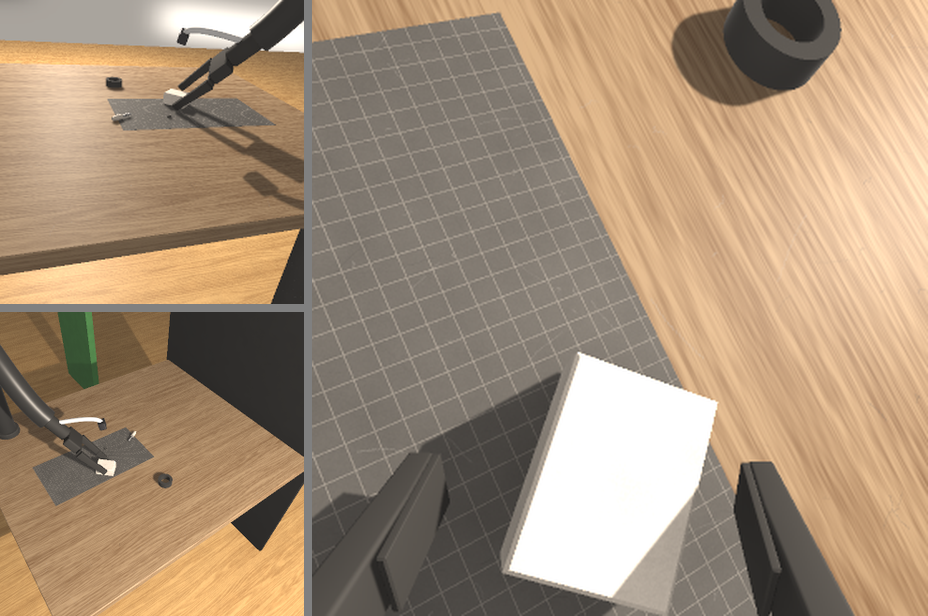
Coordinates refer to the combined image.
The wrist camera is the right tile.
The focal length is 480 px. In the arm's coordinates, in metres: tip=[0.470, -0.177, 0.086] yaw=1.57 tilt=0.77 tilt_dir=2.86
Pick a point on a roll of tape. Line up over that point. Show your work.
Roll of tape: pixel (791, 12)
Going straight down, the gripper lands at: (579, 479)
Gap right in the image ≈ 0.090 m
Gap up in the image ≈ 0.217 m
Image right, in the arm's axes = (cos(yaw), sin(yaw)) = (cos(1.57), sin(1.57)) = (0.001, 1.000)
Image up, in the arm's axes = (-sin(yaw), cos(yaw)) = (-1.000, 0.001)
Move = gap right × image right + gap up × image up = 0.090 × (0.001, 1.000) + 0.217 × (-1.000, 0.001) = (-0.217, 0.090) m
New position = tip + move = (0.470, -0.177) + (-0.217, 0.090) = (0.253, -0.087) m
Length of the move = √((-0.217)² + 0.090²) = 0.235 m
Already lined up (within 0.02 m)? 0.235 ≥ 0.02, so no
